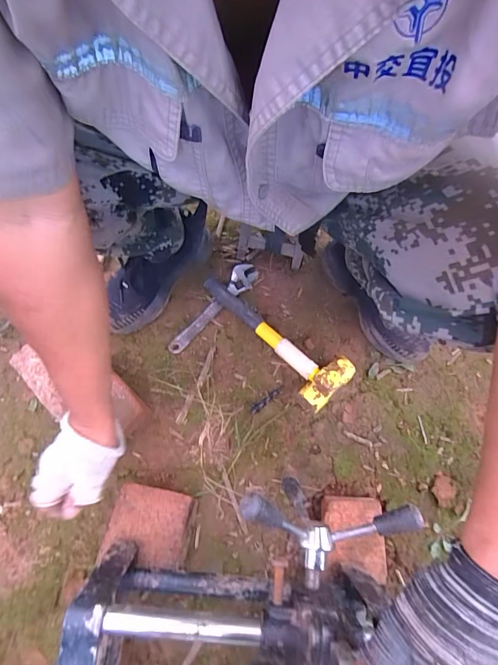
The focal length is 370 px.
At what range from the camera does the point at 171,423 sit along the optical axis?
0.669 m

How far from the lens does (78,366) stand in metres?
0.383

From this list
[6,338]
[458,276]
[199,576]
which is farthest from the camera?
[6,338]

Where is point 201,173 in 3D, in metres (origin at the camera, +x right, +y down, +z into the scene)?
(-0.040, -0.133, 0.313)

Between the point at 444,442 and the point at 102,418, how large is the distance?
1.773 feet

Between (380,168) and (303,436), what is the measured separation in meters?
0.478

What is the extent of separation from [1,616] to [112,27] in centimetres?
73.1

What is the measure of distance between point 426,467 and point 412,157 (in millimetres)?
533

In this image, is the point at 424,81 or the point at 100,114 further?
the point at 100,114

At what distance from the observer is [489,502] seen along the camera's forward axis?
0.743ft

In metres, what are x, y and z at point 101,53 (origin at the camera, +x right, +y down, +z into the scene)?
(-0.092, -0.174, 0.233)

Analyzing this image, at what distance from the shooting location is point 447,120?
0.641 feet

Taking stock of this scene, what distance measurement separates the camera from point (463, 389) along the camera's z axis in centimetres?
65.8

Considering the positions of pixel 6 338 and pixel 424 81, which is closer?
pixel 424 81

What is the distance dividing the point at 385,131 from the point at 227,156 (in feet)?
0.407

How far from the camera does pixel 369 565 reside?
1.748 feet

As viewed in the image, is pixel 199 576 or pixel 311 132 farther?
pixel 199 576

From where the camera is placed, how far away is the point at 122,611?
369mm

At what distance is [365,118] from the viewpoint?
22.7cm

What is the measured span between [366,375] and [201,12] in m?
0.589

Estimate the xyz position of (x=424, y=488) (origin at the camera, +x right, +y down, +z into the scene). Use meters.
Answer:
(0.277, 0.247, 0.590)

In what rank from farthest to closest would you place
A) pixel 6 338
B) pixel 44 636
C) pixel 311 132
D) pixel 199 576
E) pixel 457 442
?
pixel 6 338 → pixel 457 442 → pixel 44 636 → pixel 199 576 → pixel 311 132

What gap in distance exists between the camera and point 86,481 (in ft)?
1.418
